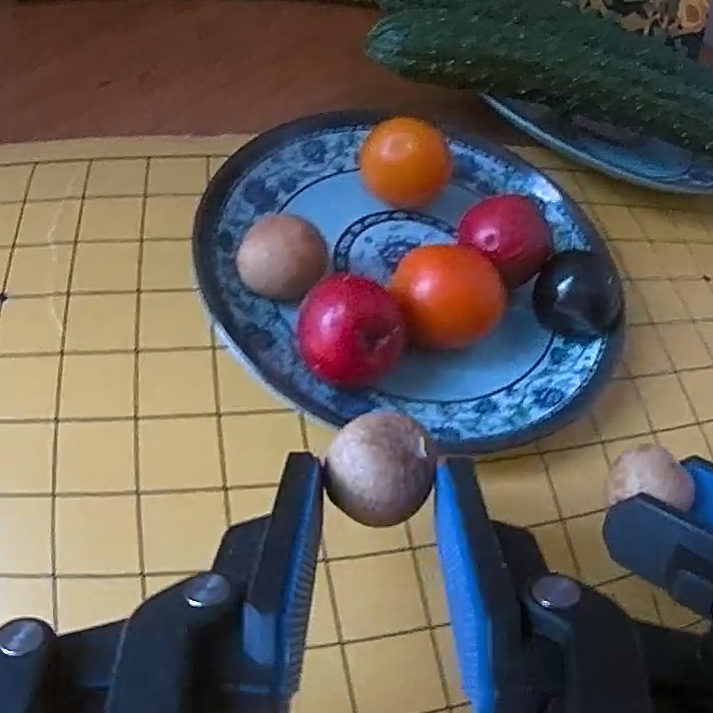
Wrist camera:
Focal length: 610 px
open gripper how much for the small brown fruit at pixel <378, 461>? Answer: Approximately 2.1 cm.
